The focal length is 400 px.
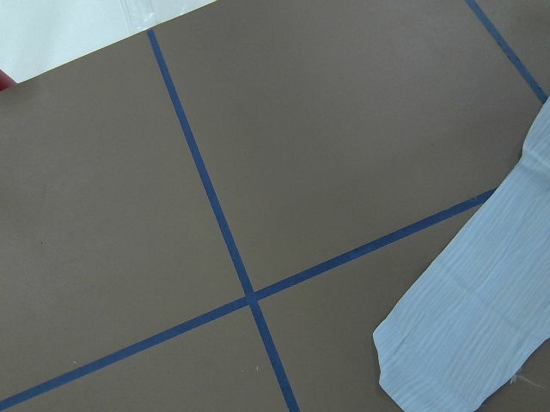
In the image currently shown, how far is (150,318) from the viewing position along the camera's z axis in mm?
437

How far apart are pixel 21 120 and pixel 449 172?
1.806 feet

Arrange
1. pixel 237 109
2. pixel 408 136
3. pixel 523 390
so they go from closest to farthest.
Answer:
pixel 523 390 → pixel 408 136 → pixel 237 109

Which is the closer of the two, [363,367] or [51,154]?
[363,367]

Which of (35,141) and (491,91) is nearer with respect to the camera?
(491,91)

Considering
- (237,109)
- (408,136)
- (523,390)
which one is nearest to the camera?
(523,390)

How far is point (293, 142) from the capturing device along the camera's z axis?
0.48m

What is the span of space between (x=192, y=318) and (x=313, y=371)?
139mm

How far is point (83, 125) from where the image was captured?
1.713ft

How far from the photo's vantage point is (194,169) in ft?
1.59

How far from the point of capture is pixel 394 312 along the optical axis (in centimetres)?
41.0

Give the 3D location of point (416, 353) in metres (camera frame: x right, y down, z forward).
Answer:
(0.139, 0.144, 0.396)

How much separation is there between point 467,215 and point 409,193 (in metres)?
0.06

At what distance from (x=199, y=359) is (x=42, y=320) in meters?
0.19

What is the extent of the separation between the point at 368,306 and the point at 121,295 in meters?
0.27

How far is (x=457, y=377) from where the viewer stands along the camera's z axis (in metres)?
0.38

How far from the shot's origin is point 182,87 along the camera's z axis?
0.52 meters

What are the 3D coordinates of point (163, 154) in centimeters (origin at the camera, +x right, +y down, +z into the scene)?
(-13.9, -6.8, 49.7)

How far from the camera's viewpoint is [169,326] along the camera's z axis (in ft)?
1.42

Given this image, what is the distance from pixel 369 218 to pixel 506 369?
0.20m

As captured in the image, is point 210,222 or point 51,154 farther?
point 51,154

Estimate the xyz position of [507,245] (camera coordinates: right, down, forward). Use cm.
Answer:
(24.3, 3.9, 41.7)

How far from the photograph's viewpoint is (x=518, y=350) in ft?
1.27
